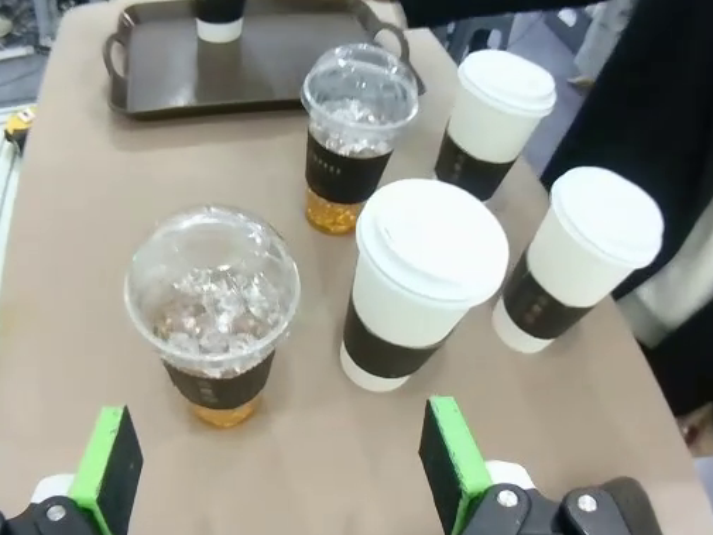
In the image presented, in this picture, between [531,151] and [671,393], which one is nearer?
[671,393]

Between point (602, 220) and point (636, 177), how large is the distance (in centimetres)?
23.3

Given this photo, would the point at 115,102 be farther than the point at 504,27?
No

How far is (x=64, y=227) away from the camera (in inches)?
16.98

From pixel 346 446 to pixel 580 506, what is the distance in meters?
0.300

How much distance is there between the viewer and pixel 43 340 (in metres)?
0.362

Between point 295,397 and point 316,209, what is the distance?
17.2 cm

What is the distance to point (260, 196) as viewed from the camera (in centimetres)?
49.8

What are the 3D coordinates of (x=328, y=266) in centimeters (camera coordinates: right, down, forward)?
(-2.5, -0.1, 46.2)

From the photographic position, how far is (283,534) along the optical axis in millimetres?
317

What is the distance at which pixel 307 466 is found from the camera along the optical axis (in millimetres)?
350

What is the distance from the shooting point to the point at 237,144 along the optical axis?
53.6cm

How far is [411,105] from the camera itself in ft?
1.221

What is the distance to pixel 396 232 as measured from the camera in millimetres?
273

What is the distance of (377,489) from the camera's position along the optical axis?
34.9 centimetres

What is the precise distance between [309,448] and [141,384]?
13.7cm

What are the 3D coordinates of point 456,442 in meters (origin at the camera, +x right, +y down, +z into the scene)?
(0.022, 0.039, 0.107)

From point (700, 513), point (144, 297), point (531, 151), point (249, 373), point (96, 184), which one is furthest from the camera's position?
point (531, 151)

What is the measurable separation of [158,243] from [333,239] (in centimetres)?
23.9

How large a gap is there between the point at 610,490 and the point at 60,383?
443mm

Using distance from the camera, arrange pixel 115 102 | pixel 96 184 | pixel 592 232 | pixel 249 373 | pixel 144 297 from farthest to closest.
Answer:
pixel 115 102, pixel 96 184, pixel 592 232, pixel 249 373, pixel 144 297

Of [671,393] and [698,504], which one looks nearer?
[698,504]

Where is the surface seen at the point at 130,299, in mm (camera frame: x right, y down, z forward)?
(-113, 17, 239)
